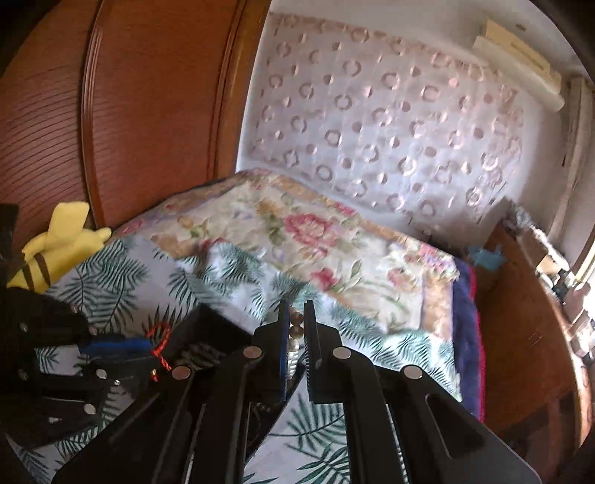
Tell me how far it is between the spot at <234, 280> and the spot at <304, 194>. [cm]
76.6 centimeters or so.

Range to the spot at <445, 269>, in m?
Looks like 0.993 meters.

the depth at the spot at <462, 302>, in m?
Somewhere near 0.824 meters.

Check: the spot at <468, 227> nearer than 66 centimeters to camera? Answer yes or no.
No

